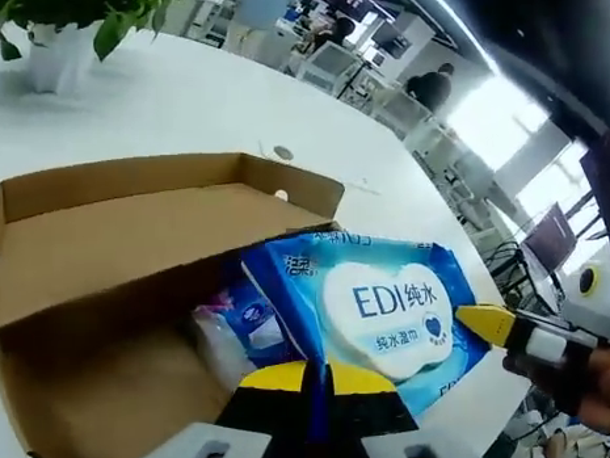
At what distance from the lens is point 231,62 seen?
70.8 cm

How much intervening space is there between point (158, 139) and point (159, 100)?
128mm

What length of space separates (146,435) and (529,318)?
0.302m

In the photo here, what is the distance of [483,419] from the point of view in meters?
0.304

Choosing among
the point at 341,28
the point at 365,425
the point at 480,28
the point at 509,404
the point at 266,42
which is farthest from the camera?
the point at 480,28

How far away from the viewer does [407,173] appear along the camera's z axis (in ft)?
2.776

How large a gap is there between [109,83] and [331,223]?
0.473 m

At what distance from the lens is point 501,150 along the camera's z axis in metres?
3.550

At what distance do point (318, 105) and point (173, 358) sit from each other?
0.808 m

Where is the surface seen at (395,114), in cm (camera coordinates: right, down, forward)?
(85.6, -110.0, 239.4)

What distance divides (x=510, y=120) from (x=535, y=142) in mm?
589

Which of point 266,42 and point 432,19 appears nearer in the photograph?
point 266,42

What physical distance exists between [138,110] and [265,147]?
0.234 m

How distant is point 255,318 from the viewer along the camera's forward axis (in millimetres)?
190

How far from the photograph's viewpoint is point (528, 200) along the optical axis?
10.528ft

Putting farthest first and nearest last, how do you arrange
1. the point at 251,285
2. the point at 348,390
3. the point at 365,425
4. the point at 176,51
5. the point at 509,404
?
the point at 176,51 > the point at 509,404 > the point at 251,285 > the point at 348,390 > the point at 365,425

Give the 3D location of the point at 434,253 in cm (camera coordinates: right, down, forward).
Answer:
(10.1, 1.9, 19.9)

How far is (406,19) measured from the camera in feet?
13.203

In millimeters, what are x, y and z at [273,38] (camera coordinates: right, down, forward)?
(-347, -1943, 2333)

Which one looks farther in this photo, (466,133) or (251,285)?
(466,133)

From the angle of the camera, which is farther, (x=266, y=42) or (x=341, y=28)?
(x=266, y=42)

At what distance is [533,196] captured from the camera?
3.135m

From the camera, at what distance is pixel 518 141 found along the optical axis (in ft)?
10.907
